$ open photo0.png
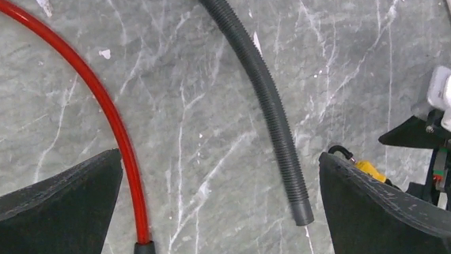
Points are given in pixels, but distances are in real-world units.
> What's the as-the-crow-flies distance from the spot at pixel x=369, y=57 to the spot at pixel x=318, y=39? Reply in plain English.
It comes to 8.6 cm.
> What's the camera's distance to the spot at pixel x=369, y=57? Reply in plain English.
Close to 47.7 cm.
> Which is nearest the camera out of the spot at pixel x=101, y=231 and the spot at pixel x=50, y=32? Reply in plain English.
The spot at pixel x=101, y=231 sits closer.
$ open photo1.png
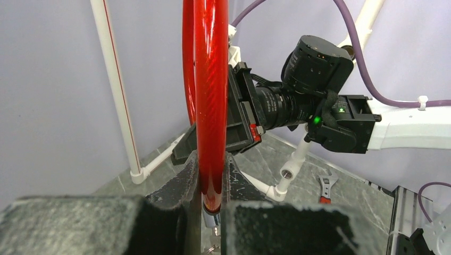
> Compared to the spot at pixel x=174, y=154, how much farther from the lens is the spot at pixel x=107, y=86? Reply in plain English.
The spot at pixel x=107, y=86 sits 30.2 cm further back.
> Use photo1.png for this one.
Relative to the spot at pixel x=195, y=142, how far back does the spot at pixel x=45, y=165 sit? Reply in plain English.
About 25.5 cm further away.
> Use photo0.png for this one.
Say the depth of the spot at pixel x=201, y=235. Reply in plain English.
Depth: 38.3 cm.
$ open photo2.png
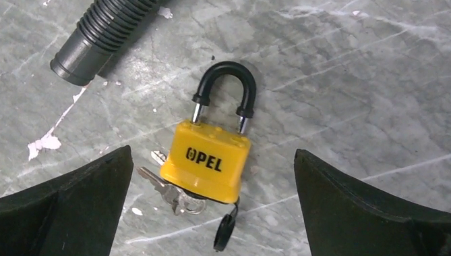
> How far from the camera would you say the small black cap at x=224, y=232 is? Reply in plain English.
Roughly 19.7 cm.
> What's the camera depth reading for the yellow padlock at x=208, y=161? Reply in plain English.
It's roughly 16.6 cm from the lens.
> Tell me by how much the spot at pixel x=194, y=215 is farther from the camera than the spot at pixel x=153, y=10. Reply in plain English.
About 4.6 cm further away.
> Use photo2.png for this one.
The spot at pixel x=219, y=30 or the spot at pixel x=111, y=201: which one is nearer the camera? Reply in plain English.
The spot at pixel x=111, y=201 is closer.
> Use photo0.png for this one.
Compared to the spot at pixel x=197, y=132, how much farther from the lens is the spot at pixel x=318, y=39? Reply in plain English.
Around 6.1 cm deeper.
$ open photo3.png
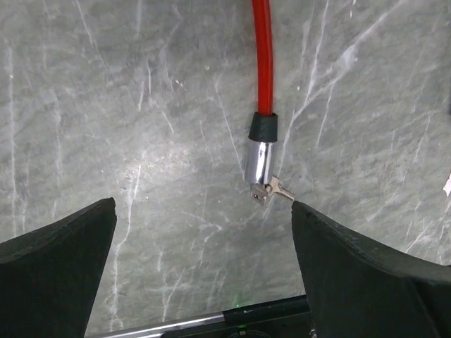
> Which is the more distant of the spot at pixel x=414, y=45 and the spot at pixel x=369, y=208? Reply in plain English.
That would be the spot at pixel x=369, y=208.
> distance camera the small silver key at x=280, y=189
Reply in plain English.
Looks like 29.9 cm.
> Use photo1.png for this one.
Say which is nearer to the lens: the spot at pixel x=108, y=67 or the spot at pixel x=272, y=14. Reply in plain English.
I'd say the spot at pixel x=108, y=67.
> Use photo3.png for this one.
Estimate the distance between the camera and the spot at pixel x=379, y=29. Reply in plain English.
Roughly 25.0 cm from the viewpoint.
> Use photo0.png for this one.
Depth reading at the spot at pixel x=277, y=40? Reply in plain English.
Roughly 43.4 cm.
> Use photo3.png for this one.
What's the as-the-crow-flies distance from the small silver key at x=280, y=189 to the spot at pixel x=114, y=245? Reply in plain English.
17.6 cm or so.
